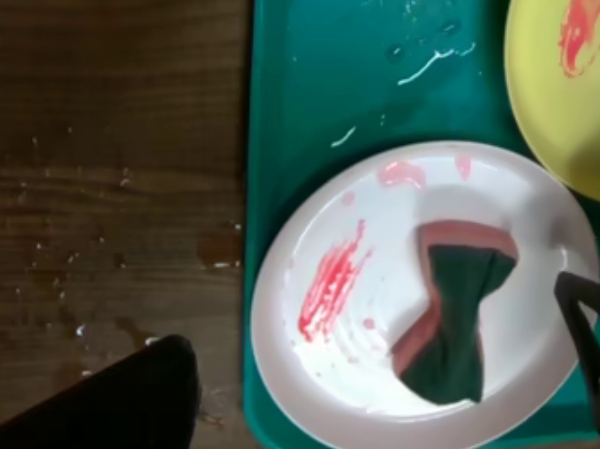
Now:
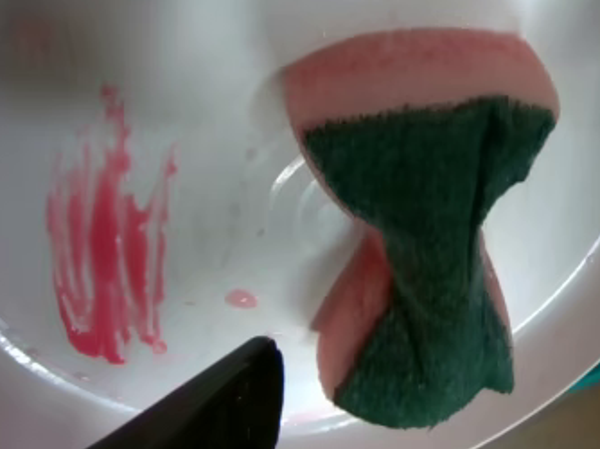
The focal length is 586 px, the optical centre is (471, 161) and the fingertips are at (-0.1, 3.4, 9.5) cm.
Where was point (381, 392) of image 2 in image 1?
[423, 377]
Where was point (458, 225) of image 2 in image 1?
[475, 294]
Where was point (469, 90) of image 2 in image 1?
[486, 243]
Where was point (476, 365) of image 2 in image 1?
[469, 373]
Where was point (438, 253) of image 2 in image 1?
[466, 304]
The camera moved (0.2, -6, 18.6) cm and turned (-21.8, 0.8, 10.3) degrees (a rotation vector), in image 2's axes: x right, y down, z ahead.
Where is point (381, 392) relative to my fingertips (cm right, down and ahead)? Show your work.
In image 1: (423, 377)
Lens distortion: small
Corrected for the turn = (423, 377) rotated by (21.8, -0.8, -10.3) degrees = (436, 152)
Parallax in y = 152 - 392 = -240 px
Pixels from centre = 152 - 161 = -9 px
Depth = (focal length * move down - pixels from centre * move ahead) / parallax = (586 * (-6) - (-9) * 18.6) / (-240) = (-3516 - (-167.4)) / (-240) = -3348.6 / (-240) = 14.0 cm
Right of the camera = (x - centre x) * depth / focal length = (381 - 471) * 14.0 / 586 = -2.2 cm
Down from the camera = (y - centre y) * depth / focal length = (392 - 161) * 14.0 / 586 = 5.5 cm
Offset = (right, down, depth) - fingertips = (-2.2, 5.5, 14.0) - (-0.1, 3.4, 9.5) = (-2.1, 2.1, 4.5) cm
Between the fingers? no
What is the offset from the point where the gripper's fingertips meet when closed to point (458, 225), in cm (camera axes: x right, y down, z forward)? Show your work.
In image 1: (475, 294)
Lens distortion: small
Corrected for the turn = (475, 294) rotated by (21.8, -0.8, -10.3) degrees = (470, 67)
Parallax in y = 67 - 225 = -158 px
Pixels from centre = 67 - 161 = -94 px
Depth = (focal length * move down - pixels from centre * move ahead) / parallax = (586 * (-6) - (-94) * 18.6) / (-158) = (-3516 - (-1748.4)) / (-158) = -1767.6 / (-158) = 11.2 cm
Right of the camera = (x - centre x) * depth / focal length = (458 - 471) * 11.2 / 586 = -0.2 cm
Down from the camera = (y - centre y) * depth / focal length = (225 - 161) * 11.2 / 586 = 1.2 cm
Offset = (right, down, depth) - fingertips = (-0.2, 1.2, 11.2) - (-0.1, 3.4, 9.5) = (-0.1, -2.2, 1.7) cm
Between the fingers? no
